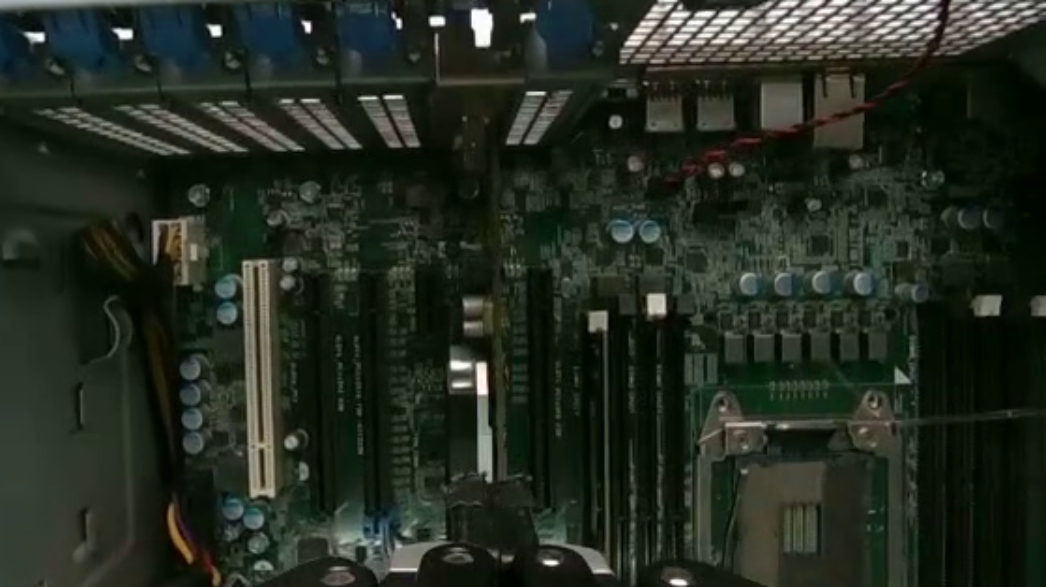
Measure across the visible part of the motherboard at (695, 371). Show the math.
True size ~ 31.0 cm
Opposite edges: (181, 381), (1029, 365)
Size in the image = sqrt((1029 - 181)**2 + (381 - 365)**2) = 848 px
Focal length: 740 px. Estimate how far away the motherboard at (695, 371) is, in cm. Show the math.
Depth = focal length * true size / size in the image = 740 * 31.0 / 848 = 27.1 cm
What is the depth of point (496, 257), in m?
0.269
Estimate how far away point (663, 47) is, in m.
0.217
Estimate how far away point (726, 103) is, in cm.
25.4
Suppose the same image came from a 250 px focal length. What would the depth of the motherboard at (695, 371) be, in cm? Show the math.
Depth = focal length * true size / size in the image = 250 * 31.0 / 848 = 9.1 cm
